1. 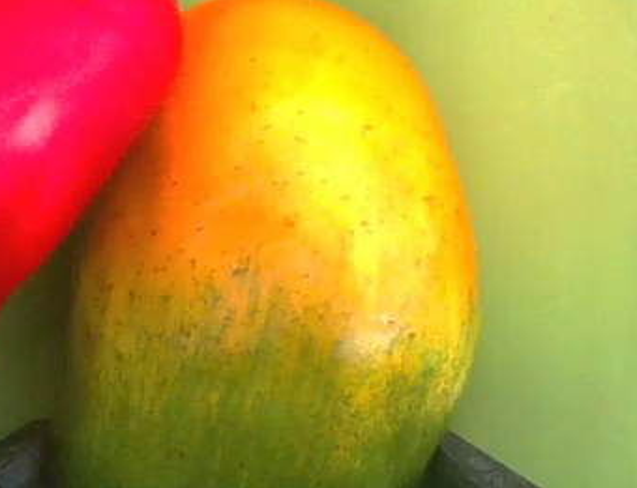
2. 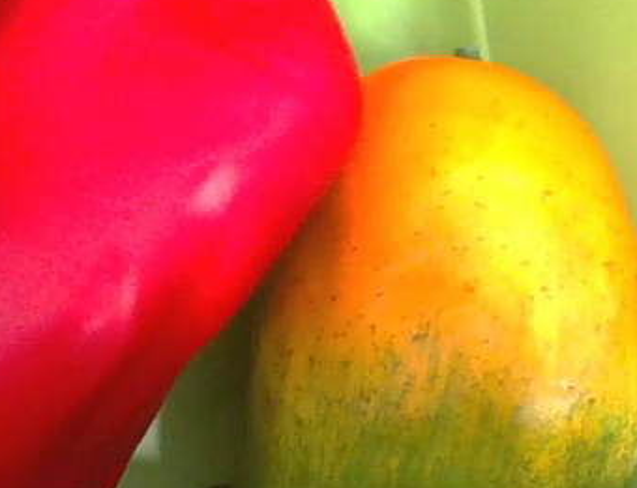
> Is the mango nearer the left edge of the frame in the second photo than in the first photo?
no
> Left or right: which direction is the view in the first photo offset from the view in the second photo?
right
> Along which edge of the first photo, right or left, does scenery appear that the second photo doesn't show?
right
